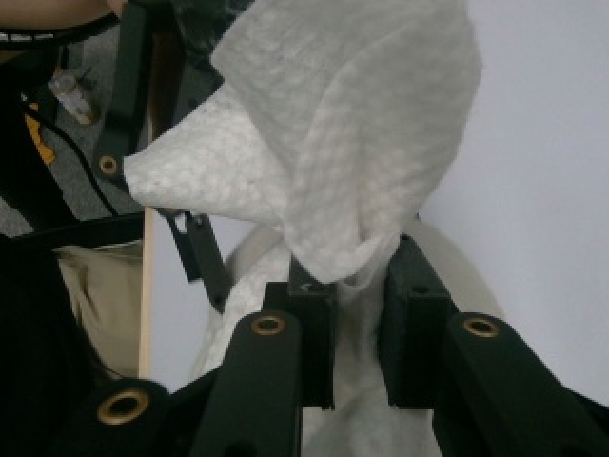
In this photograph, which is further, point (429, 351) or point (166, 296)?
point (166, 296)

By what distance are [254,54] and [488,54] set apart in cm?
34.3

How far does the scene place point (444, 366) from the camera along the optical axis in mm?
73

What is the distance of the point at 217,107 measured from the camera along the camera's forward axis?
102 millimetres

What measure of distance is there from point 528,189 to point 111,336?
355mm

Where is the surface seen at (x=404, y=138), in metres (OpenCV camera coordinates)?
(0.018, -0.016, 0.074)

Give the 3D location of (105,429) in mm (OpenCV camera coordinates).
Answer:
(-25, 25, 52)

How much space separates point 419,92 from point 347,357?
0.056 metres

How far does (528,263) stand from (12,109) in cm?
47.5

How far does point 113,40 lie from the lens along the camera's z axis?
1.296m

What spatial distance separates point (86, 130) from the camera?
1169mm

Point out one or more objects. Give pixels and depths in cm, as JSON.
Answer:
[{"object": "white wipe", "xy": [353, 122], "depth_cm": 7.3}]

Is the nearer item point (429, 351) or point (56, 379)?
point (429, 351)

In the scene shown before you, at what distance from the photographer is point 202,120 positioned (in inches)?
4.00

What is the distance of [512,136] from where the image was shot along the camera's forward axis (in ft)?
1.042

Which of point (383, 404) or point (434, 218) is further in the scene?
point (434, 218)

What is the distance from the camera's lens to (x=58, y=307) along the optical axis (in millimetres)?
356

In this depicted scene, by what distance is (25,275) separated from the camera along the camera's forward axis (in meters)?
0.362
